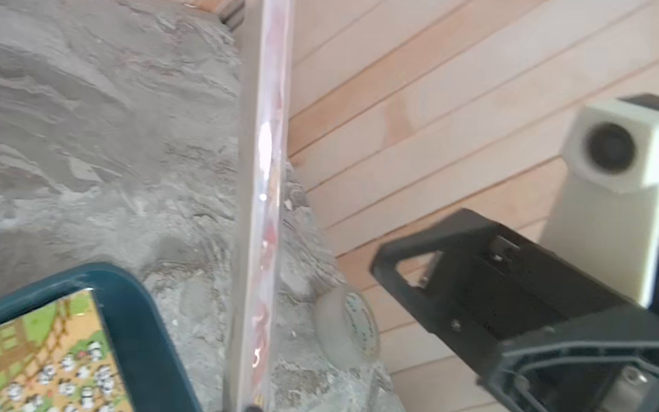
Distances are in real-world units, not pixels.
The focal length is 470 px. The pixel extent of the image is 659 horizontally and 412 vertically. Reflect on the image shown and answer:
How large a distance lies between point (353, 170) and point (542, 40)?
1.028ft

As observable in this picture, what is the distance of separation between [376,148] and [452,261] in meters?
0.530

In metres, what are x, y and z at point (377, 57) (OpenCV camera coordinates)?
(0.070, -0.220, 0.757)

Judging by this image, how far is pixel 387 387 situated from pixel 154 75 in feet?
1.751

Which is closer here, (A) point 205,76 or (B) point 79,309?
(B) point 79,309

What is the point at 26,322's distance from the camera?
0.907 ft

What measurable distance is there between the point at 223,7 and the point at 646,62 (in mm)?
603

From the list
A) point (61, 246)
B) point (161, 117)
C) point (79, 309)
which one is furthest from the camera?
point (161, 117)

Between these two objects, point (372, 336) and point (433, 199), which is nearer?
point (372, 336)

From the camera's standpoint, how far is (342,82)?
78.0 cm

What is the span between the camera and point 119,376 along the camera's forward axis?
319 mm

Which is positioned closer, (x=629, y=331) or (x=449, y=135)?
(x=629, y=331)

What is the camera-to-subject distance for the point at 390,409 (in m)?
0.728

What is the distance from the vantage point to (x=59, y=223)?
1.190 ft

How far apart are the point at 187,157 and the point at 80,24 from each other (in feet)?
0.605

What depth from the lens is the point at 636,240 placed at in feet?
0.781

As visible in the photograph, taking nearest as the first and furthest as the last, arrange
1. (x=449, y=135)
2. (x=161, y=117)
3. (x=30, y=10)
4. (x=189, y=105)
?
(x=30, y=10) → (x=161, y=117) → (x=189, y=105) → (x=449, y=135)

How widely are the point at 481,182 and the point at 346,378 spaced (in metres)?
0.328

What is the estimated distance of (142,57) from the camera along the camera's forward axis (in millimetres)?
536

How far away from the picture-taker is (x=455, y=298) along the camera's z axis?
271 millimetres

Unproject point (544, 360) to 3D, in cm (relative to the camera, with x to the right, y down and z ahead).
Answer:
(8.4, 5.8, 22.0)

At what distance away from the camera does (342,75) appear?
30.63 inches

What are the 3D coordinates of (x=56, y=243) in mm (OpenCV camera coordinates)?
(-223, 30, 354)
